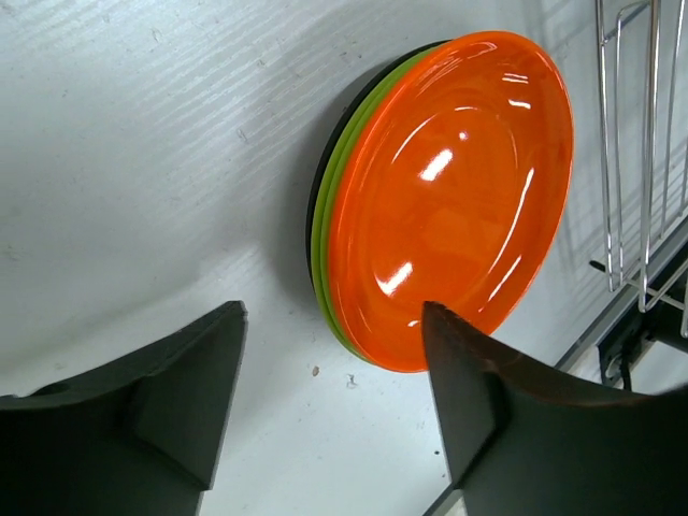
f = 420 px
From the camera, how far is the orange plate at [450, 194] (millimeters)?
Along the camera's viewing axis, the orange plate at [450, 194] is 202 millimetres out.
Estimate depth: the lime green plate at [321, 256]. In millimeters, please.
Relative to the camera, the lime green plate at [321, 256] sits at a depth of 154 millimetres.
How far is the spot at pixel [549, 205] from where the picture was taken (millimeters)?
The camera is separated from the spot at pixel [549, 205] by 225 millimetres.
From the camera, how far is the spot at pixel [375, 129] (millimeters)?
Seen from the camera, the spot at pixel [375, 129] lies at a depth of 138 millimetres.
Estimate the camera's range to the spot at pixel [526, 457]. In millimeters, please.
From the viewpoint of this photo, the spot at pixel [526, 457] is 64 millimetres away.
Is the spot at pixel [588, 260] nearer to the camera than the spot at pixel [470, 427], or the other way round?
Comparing how far the spot at pixel [470, 427] and the spot at pixel [588, 260] are from the camera, the nearer is the spot at pixel [470, 427].
